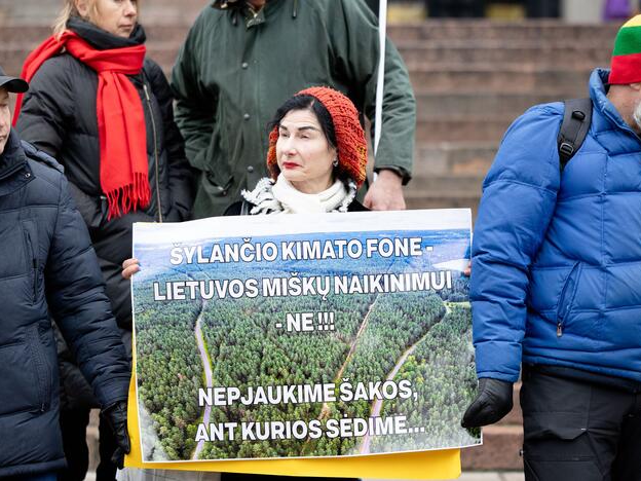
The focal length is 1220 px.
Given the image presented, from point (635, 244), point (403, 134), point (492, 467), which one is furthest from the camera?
point (492, 467)

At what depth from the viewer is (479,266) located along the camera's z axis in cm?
367

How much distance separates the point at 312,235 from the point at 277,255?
123 millimetres

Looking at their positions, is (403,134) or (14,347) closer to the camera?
(14,347)

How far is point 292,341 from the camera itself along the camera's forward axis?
373 centimetres

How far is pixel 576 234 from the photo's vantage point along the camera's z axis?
3658 mm

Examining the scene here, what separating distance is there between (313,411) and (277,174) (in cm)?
91

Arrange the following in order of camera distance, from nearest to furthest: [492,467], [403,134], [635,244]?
[635,244]
[403,134]
[492,467]

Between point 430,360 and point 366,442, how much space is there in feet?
1.04

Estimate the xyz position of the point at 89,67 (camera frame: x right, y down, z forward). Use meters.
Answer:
(-0.88, -0.66, 4.65)

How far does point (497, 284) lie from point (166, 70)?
20.4ft

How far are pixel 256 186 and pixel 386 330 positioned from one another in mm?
880

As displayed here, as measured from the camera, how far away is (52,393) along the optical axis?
147 inches

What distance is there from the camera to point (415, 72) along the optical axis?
9.89 meters

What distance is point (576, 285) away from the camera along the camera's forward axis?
363 cm

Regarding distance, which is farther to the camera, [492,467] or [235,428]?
[492,467]

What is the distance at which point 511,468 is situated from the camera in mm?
6046

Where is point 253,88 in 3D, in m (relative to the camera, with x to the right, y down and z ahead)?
(-0.26, -0.58, 4.65)

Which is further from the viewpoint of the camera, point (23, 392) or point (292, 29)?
point (292, 29)

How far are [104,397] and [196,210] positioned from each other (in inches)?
47.6

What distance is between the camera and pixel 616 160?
3683mm

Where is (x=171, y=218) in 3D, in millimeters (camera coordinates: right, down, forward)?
(-575, -85, 4710)

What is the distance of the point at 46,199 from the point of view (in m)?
3.78
